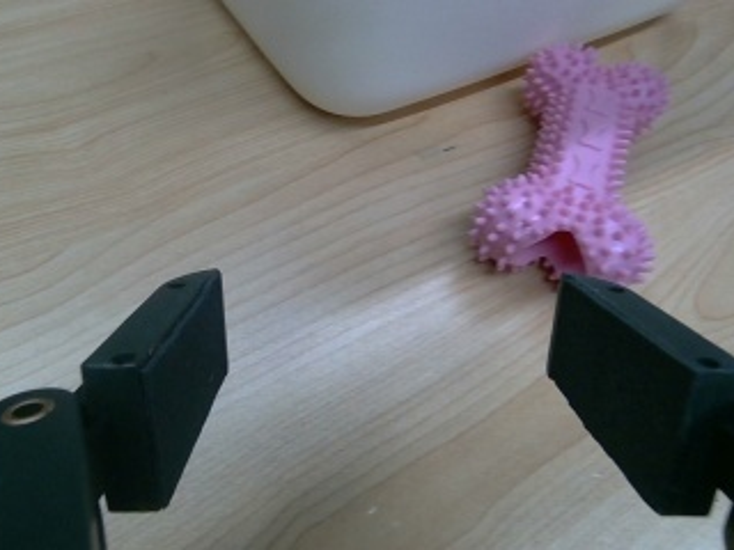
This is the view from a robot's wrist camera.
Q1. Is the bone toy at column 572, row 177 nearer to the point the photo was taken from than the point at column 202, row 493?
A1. No

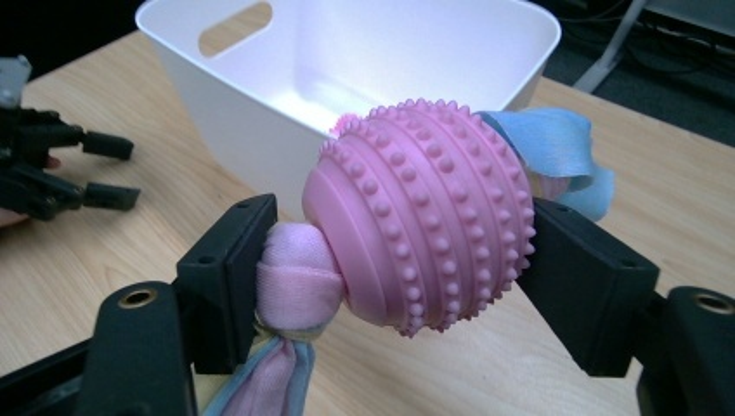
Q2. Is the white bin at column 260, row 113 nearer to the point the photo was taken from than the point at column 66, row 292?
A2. Yes

